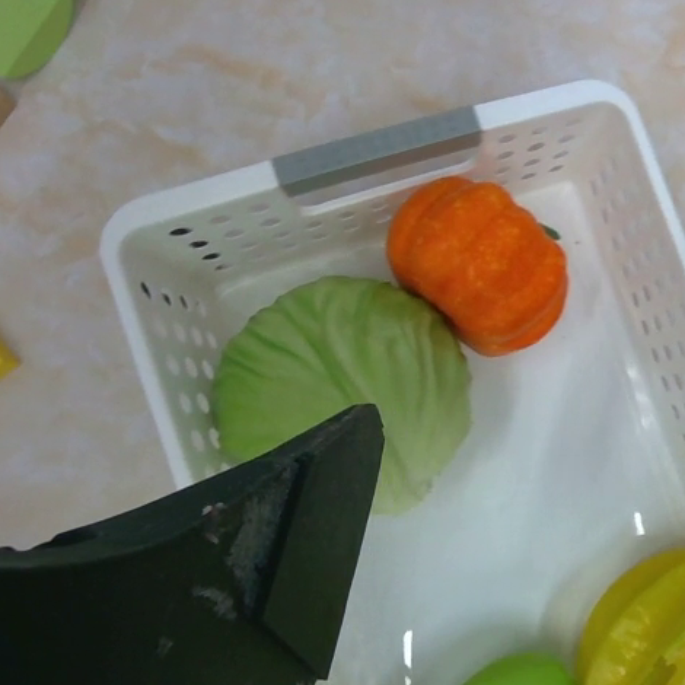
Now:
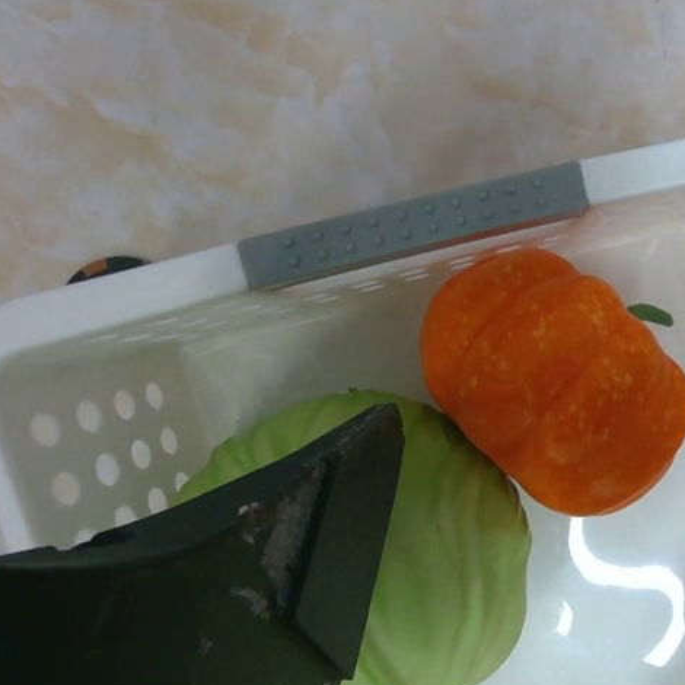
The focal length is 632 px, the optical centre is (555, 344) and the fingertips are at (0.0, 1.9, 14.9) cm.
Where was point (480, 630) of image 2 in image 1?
[436, 403]
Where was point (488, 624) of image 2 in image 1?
[442, 405]
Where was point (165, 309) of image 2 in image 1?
[229, 200]
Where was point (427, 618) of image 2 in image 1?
[399, 387]
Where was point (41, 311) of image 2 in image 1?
[151, 203]
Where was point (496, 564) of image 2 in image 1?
[445, 368]
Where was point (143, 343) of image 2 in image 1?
[199, 260]
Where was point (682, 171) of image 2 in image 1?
[537, 108]
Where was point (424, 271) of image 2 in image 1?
[387, 211]
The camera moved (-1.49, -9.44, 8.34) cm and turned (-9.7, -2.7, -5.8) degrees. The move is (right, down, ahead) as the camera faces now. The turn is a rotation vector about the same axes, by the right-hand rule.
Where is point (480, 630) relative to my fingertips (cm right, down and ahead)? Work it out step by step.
In image 1: (436, 403)
Lens distortion: small
Corrected for the turn = (436, 403) rotated by (9.7, 2.7, 5.8) degrees = (467, 285)
Shift in y = 285 - 630 = -345 px
Pixels from centre = 285 - 344 = -59 px
Depth = (focal length * move down - pixels from centre * move ahead) / shift = (632 * (-9.44) - (-59) * 8.34) / (-345) = (-5966.08 - (-492.06)) / (-345) = -5474.02 / (-345) = 15.9 cm
Right of the camera = (x - centre x) * depth / focal length = (480 - 555) * 15.9 / 632 = -1.9 cm
Down from the camera = (y - centre y) * depth / focal length = (630 - 344) * 15.9 / 632 = 7.2 cm
Offset = (right, down, depth) - fingertips = (-1.9, 7.2, 15.9) - (0.0, 1.9, 14.9) = (-1.9, 5.3, 1.0) cm
Between the fingers? no
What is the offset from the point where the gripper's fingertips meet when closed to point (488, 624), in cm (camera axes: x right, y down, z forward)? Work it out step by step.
In image 1: (442, 405)
Lens distortion: small
Corrected for the turn = (442, 405) rotated by (9.7, 2.7, 5.8) degrees = (472, 288)
Shift in y = 288 - 624 = -336 px
Pixels from centre = 288 - 344 = -56 px
Depth = (focal length * move down - pixels from centre * move ahead) / shift = (632 * (-9.44) - (-56) * 8.34) / (-336) = (-5966.08 - (-467.04)) / (-336) = -5499.04 / (-336) = 16.4 cm
Right of the camera = (x - centre x) * depth / focal length = (488 - 555) * 16.4 / 632 = -1.7 cm
Down from the camera = (y - centre y) * depth / focal length = (624 - 344) * 16.4 / 632 = 7.3 cm
Offset = (right, down, depth) - fingertips = (-1.7, 7.3, 16.4) - (0.0, 1.9, 14.9) = (-1.7, 5.4, 1.5) cm
Between the fingers? no
